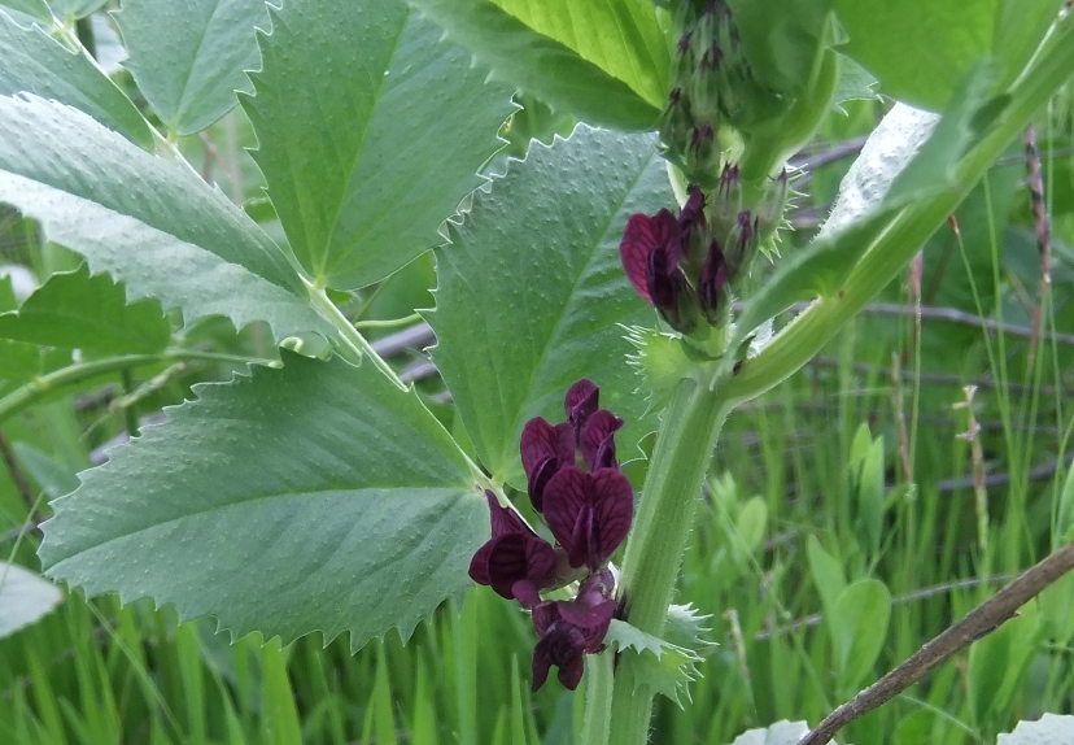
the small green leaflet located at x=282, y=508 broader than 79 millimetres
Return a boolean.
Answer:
false
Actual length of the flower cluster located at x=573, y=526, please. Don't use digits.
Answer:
thirty-four millimetres
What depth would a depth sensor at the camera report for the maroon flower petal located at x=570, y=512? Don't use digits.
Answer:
one hundred seventy-one millimetres
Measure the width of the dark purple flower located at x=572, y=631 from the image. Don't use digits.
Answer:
eight millimetres
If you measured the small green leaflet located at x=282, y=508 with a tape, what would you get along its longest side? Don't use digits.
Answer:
fifty-four millimetres
